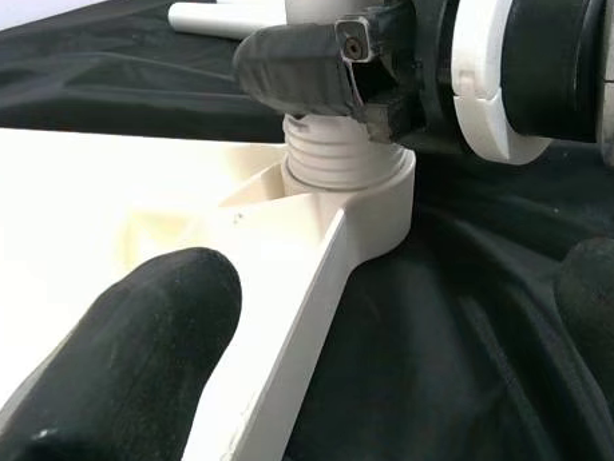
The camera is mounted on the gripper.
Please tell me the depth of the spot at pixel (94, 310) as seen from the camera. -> 73 mm
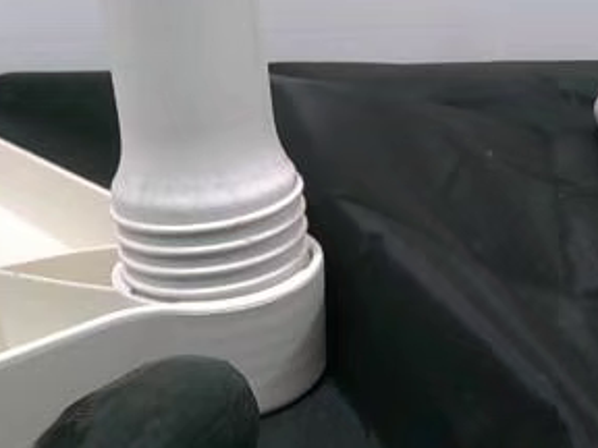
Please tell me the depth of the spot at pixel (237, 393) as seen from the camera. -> 95 mm
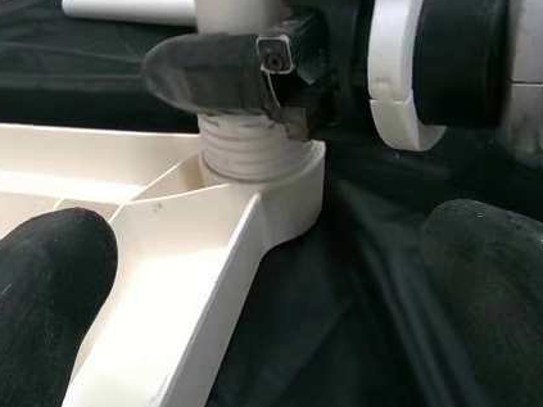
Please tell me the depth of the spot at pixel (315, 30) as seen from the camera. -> 159 mm
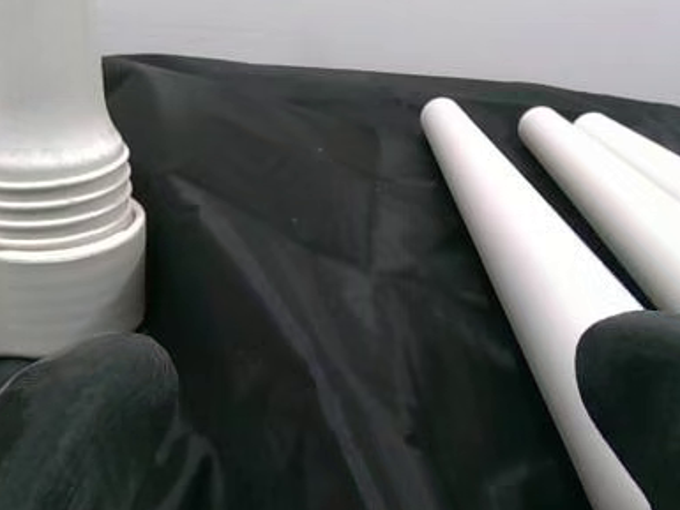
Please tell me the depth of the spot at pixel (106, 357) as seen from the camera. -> 83 mm
